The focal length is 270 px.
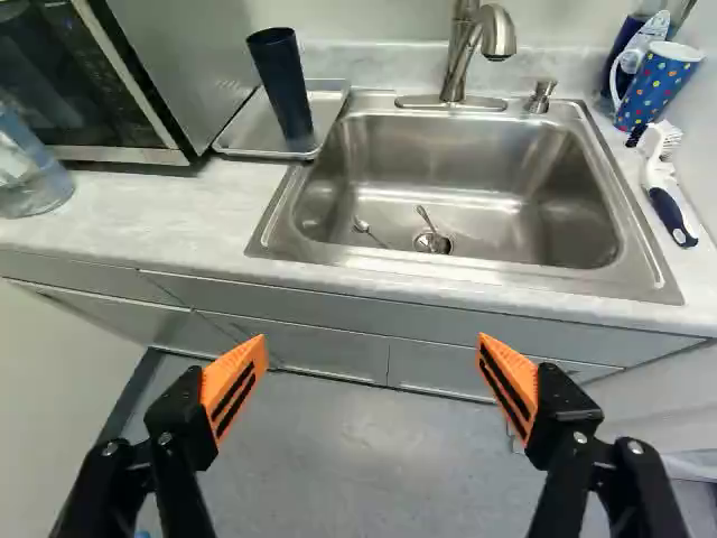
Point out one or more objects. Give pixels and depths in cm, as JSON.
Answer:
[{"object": "faucet", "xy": [495, 37], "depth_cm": 36.9}, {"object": "polka-dot mug", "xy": [658, 85], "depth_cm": 46.0}, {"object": "shallow metal tray", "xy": [238, 138], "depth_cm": 58.9}, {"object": "steel sink", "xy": [458, 169], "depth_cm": 70.2}, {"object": "brush", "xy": [668, 203], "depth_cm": 40.4}, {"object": "dark tumbler-shaped cup", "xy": [281, 87], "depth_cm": 50.1}]

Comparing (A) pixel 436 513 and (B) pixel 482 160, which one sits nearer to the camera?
(B) pixel 482 160

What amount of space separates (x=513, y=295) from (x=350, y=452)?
0.961 meters

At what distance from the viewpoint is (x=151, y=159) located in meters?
0.503

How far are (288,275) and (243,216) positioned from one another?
15.7 cm

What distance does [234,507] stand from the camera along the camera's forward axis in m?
0.947

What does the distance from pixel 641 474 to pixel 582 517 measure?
0.031 metres

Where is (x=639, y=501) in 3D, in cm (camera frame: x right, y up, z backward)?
(8.7, -7.0, -8.1)

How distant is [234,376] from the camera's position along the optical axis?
14.1 cm

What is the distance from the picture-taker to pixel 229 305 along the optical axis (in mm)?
546

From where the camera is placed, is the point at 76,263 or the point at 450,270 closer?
the point at 450,270

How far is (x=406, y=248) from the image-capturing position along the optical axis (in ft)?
2.263

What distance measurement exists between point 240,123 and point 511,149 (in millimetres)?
638

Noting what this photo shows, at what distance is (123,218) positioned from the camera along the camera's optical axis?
49.0 centimetres

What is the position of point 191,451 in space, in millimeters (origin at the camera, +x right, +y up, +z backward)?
(-73, -70, -109)

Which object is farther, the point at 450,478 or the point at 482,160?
the point at 450,478

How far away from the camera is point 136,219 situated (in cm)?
48.7

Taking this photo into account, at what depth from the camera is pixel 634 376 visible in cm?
54.0
